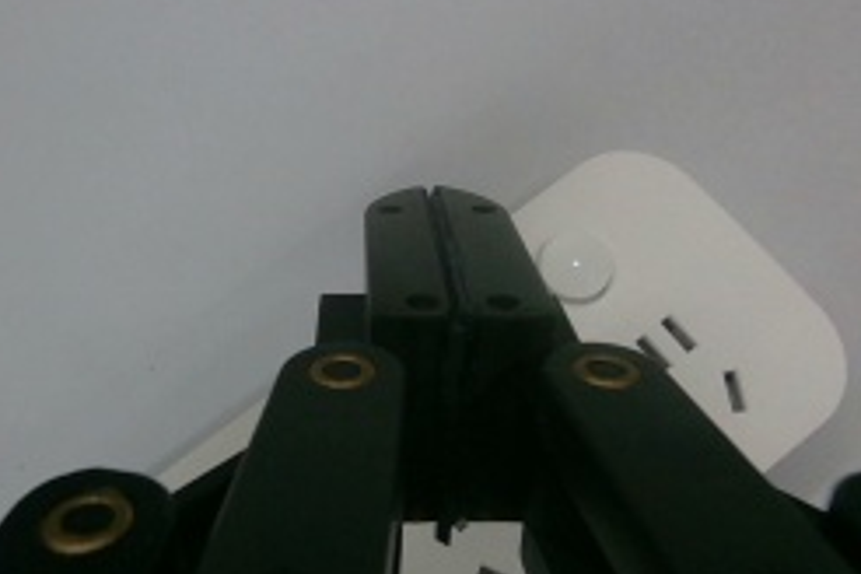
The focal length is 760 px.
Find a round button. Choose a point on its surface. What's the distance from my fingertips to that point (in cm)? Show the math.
Where the fingertips would meet: pixel (408, 254), depth ≈ 10.8 cm
Round button: pixel (579, 264), depth ≈ 15.2 cm
Ahead = object depth − fingertip depth = 15.2 − 10.8 = 4.4 cm
Right of the fingertips ≈ 3.6 cm
Down from the fingertips ≈ 0.0 cm
Total distance = √(ahead² + right² + down²) = √(4.4² + 3.6² + 0.0²) = 5.7 cm
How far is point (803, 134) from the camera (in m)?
0.190
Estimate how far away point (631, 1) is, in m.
0.207
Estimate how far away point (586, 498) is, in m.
0.067
